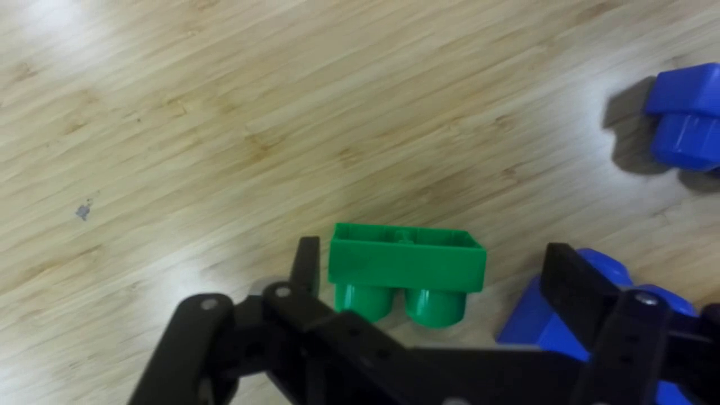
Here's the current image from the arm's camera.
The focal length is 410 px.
Question: Given the spot at pixel column 426, row 365 and the spot at pixel column 53, row 36, return the one closer to the camera.
Answer: The spot at pixel column 426, row 365

Question: Tell me the distance between the spot at pixel column 608, row 86 and the blue studded plastic brick located at column 541, row 321. I need it in centimetres. A rough figure will do. Write numbers in words.
Answer: Eleven centimetres

Question: Camera distance of the blue studded plastic brick located at column 541, row 321 in centimetres? A rough figure will do. Write numbers in words.
Answer: Seventeen centimetres

Question: At what distance from the camera does the spot at pixel column 704, row 365 appear in centimetres? A rough figure will do. Write numbers in words.
Answer: Eleven centimetres

Question: Between the spot at pixel column 25, row 348 and the spot at pixel column 259, row 188, what's the distance in centimetres? A rough figure will do. Write numbers in words.
Answer: Thirteen centimetres

